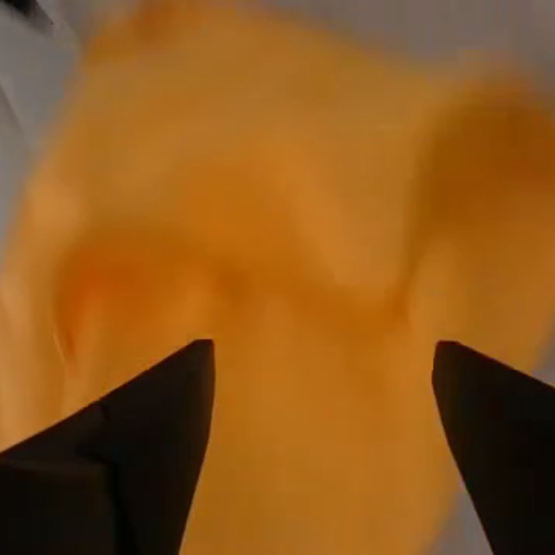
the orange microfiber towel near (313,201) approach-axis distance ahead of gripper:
0.078 meters
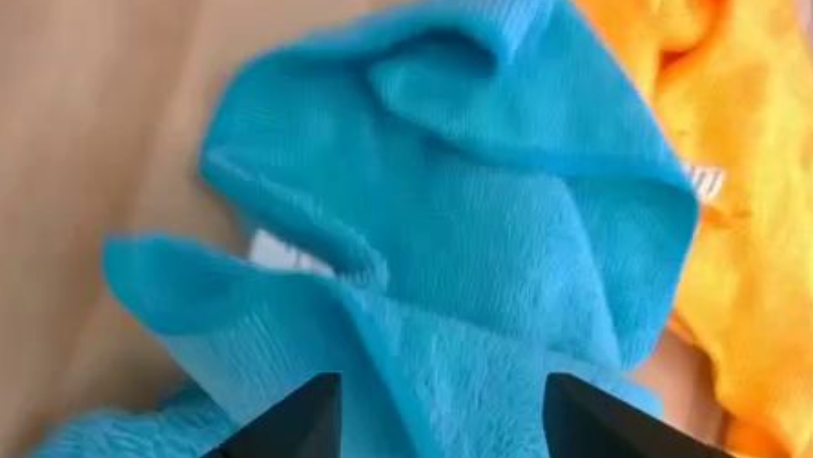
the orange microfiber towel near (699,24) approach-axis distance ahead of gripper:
0.138 meters
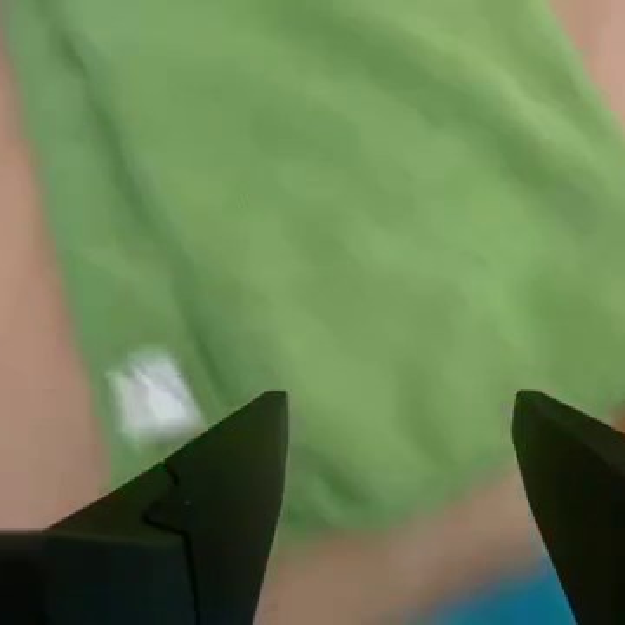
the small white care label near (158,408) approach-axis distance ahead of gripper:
0.040 meters
